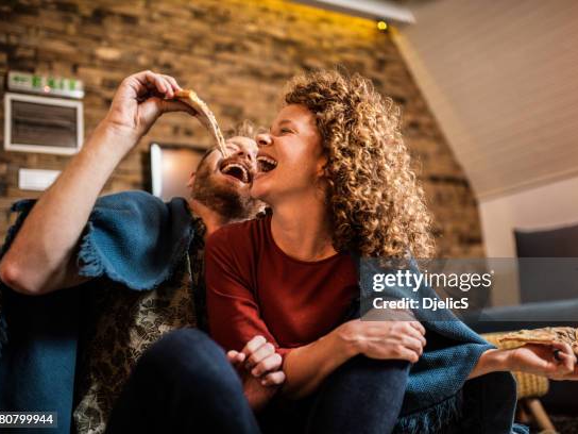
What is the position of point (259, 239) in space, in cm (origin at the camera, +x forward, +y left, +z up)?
(125, 6, -5)

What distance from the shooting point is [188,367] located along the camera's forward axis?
2.56ft

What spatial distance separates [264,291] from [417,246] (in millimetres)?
390

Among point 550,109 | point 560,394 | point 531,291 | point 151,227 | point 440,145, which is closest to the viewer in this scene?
point 151,227

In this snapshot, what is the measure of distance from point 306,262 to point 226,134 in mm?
976

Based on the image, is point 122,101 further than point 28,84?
No

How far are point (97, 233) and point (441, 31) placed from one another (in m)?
4.22

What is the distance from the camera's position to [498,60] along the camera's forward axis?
14.7 ft

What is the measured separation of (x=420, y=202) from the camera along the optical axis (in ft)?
4.46

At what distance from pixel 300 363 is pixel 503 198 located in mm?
4604

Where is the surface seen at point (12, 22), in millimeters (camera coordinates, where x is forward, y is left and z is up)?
(3775, 1779, 1247)

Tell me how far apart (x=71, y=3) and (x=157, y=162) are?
1203 mm

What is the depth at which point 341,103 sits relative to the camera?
132 cm

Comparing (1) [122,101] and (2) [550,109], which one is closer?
(1) [122,101]

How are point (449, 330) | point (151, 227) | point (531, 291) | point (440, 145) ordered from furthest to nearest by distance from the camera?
point (440, 145) → point (531, 291) → point (151, 227) → point (449, 330)

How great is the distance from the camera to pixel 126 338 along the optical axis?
1.22 m

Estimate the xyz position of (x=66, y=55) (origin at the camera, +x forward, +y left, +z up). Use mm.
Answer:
(3885, 1475, 1067)

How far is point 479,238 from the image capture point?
17.3 ft

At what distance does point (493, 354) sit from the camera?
1078mm

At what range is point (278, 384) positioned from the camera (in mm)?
1003

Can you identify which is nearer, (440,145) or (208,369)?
(208,369)

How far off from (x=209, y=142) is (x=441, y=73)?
215 centimetres

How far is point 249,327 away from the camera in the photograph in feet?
3.55
